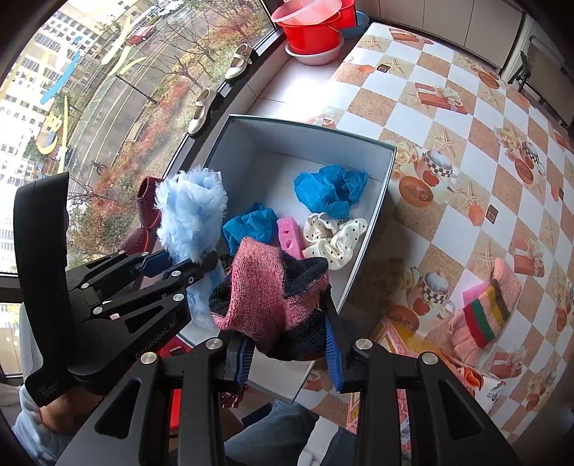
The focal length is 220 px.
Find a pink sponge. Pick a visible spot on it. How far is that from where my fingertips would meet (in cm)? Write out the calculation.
Where the fingertips would meet: at (291, 306), depth: about 12.9 cm
Pink sponge: at (290, 235), depth: about 25.5 cm
Ahead = object depth - fingertip depth = 25.5 - 12.9 = 12.6 cm
Right of the fingertips: about 0.0 cm
Down from the fingertips: about -4.8 cm
Distance = sqrt(ahead^2 + right^2 + down^2) = sqrt(12.6^2 + 0.0^2 + (-4.8)^2) = 13.5 cm
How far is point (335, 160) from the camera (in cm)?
26.7
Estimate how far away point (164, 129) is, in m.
1.828
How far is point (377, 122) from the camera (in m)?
0.277
